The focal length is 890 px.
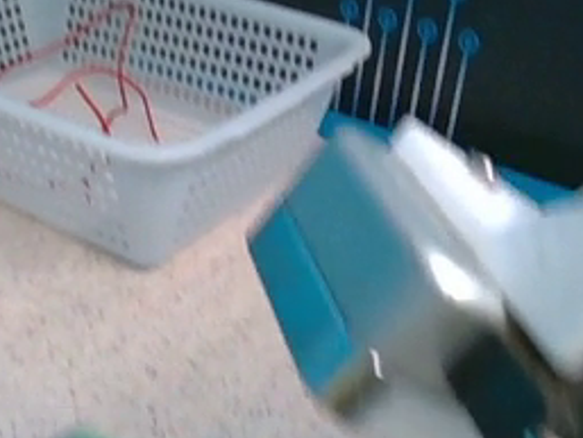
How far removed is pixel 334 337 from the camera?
0.348 feet

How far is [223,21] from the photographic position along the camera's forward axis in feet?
2.300

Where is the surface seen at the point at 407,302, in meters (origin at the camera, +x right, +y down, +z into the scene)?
(0.013, 0.009, 0.098)

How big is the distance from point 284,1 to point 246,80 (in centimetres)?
12.3

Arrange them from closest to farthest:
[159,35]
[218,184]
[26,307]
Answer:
[26,307], [218,184], [159,35]

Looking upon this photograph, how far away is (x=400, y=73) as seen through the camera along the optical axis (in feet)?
2.454

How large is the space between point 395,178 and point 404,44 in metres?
0.646

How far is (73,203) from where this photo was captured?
54.3cm

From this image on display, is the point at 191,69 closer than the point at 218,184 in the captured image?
No

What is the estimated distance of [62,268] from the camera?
1.793 ft

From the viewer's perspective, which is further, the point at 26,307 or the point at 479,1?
the point at 479,1

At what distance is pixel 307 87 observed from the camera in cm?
56.1

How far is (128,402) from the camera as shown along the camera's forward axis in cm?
45.3

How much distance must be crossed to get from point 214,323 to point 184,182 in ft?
0.275

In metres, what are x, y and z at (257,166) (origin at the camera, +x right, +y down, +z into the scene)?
(-0.023, -0.036, 0.598)

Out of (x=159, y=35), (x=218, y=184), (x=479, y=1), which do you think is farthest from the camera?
(x=159, y=35)

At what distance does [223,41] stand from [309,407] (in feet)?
1.138

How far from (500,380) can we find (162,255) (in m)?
0.466

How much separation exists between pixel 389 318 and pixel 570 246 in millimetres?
21

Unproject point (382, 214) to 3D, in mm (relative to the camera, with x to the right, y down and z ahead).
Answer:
(11, -1, 108)

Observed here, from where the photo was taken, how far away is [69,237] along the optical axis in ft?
1.891

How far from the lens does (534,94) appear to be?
0.696m
